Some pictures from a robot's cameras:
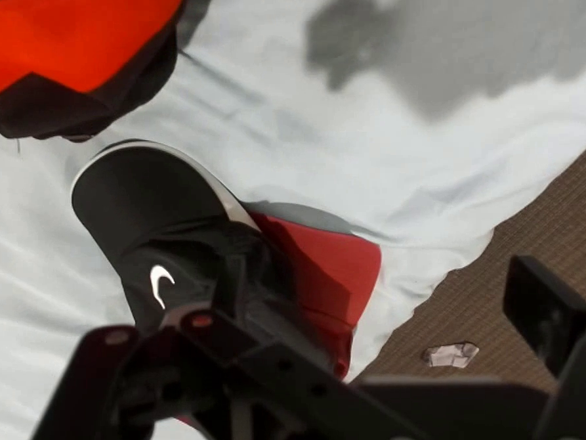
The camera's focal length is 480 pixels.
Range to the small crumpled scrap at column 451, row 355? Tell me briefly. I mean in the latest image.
156.0cm or so.
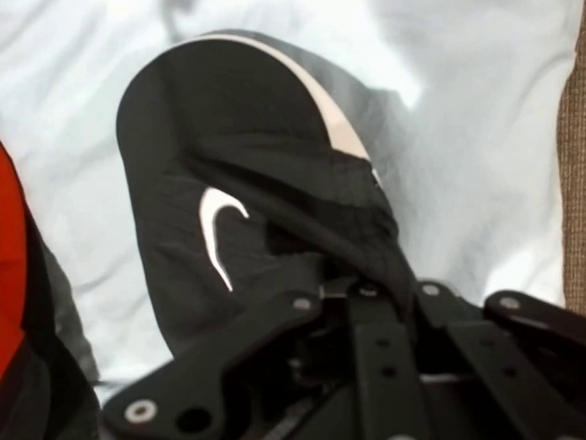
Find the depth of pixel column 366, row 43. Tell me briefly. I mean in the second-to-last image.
Close to 30.1cm.
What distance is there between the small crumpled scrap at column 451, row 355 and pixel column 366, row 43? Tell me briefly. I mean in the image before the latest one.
roughly 145.2cm
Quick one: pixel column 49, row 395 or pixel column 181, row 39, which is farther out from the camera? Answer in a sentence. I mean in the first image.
Pixel column 49, row 395 is further away.
